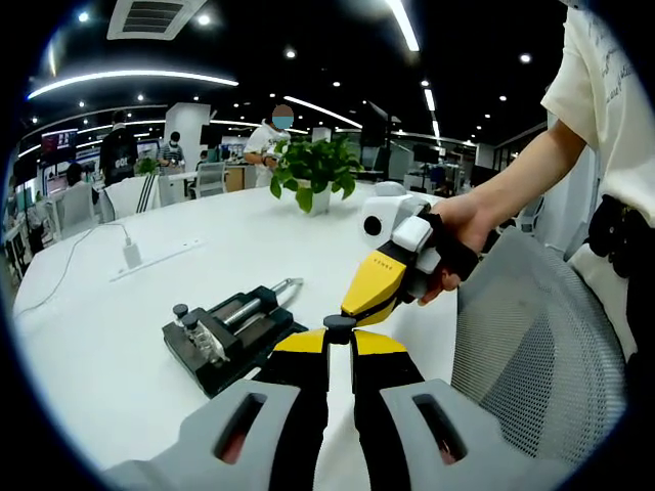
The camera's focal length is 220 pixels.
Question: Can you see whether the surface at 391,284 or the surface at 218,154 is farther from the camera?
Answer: The surface at 218,154.

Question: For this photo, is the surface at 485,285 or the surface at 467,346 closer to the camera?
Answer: The surface at 467,346.

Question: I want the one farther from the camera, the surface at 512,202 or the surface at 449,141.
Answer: The surface at 449,141.

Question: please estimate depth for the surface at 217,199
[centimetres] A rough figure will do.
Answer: 100 centimeters.

